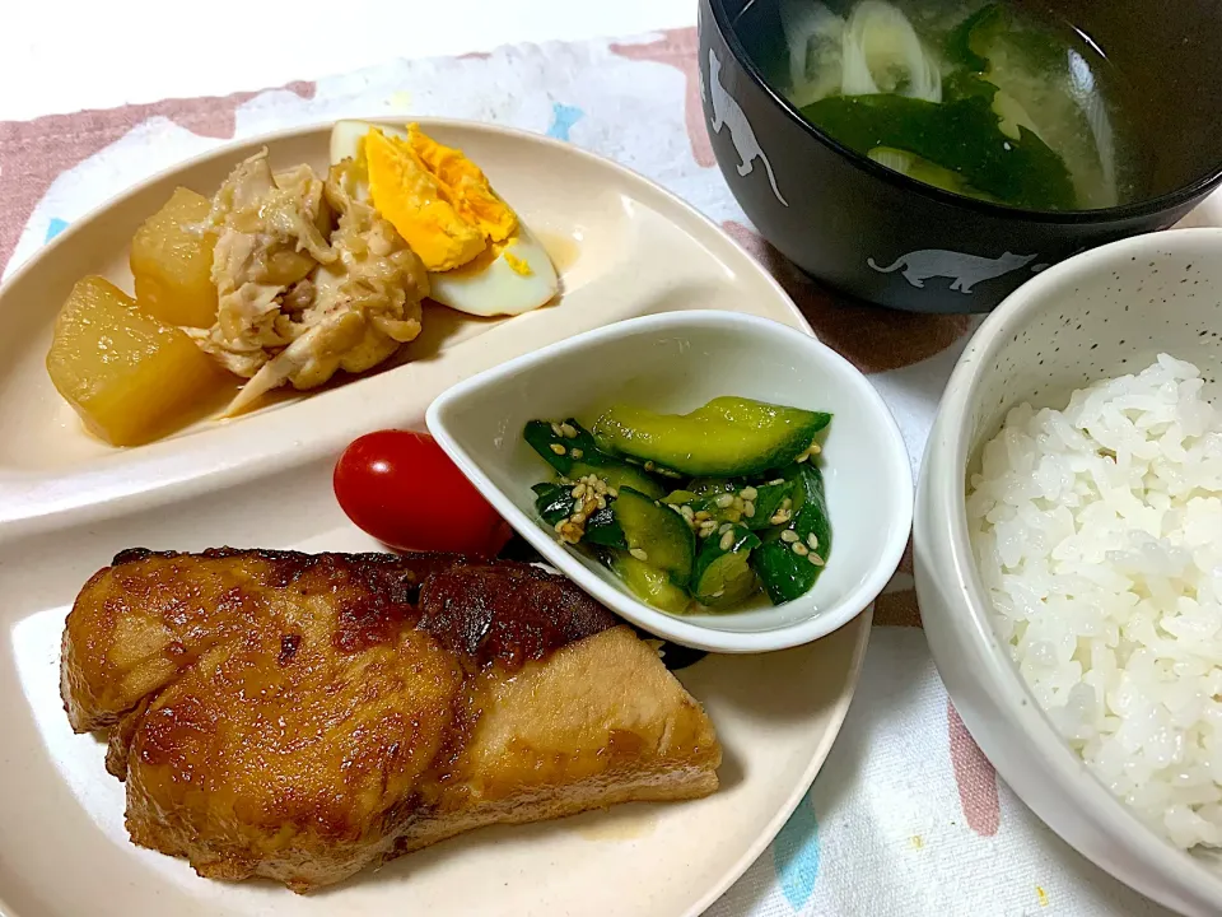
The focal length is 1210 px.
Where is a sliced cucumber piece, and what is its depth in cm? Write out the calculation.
Pixel: (710, 437)
Edges: (596, 437), (830, 419)
Apparent size = √((830 − 596)² + (437 − 419)²) = 235 px
Actual size ≈ 4.6 cm
Distance = focal length × actual size ÷ apparent size = 1210 × 4.6 ÷ 235 = 23.7 cm
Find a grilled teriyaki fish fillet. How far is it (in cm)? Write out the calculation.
Pixel: (362, 707)
Edges: (61, 687), (708, 722)
Apparent size = √((708 − 61)² + (722 − 687)²) = 648 px
Actual size ≈ 11.5 cm
Distance = focal length × actual size ÷ apparent size = 1210 × 11.5 ÷ 648 = 21.5 cm
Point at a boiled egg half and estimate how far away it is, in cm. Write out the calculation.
Pixel: (448, 218)
Edges: (341, 121), (537, 307)
Apparent size = √((537 − 341)² + (307 − 121)²) = 270 px
Actual size ≈ 6.0 cm
Distance = focal length × actual size ÷ apparent size = 1210 × 6.0 ÷ 270 = 26.9 cm
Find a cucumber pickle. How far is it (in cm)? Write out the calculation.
Pixel: (691, 498)
Edges: (536, 485), (829, 521)
Apparent size = √((829 − 536)² + (521 − 485)²) = 295 px
Actual size ≈ 5.7 cm
Distance = focal length × actual size ÷ apparent size = 1210 × 5.7 ÷ 295 = 23.4 cm
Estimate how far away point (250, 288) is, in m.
0.252
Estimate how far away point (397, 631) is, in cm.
21.8
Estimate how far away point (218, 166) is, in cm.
26.8
